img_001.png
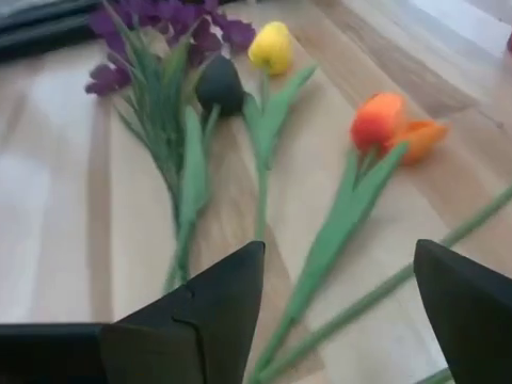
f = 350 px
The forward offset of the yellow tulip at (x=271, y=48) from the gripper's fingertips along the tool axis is 19.8 centimeters.
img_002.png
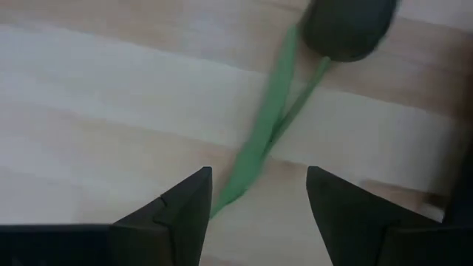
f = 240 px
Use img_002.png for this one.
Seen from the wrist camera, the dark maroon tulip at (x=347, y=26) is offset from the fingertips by 3.9 centimeters right.
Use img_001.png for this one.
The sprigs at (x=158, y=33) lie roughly 31.7 centimeters from the fingertips.
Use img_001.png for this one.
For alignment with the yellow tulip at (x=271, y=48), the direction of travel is left.
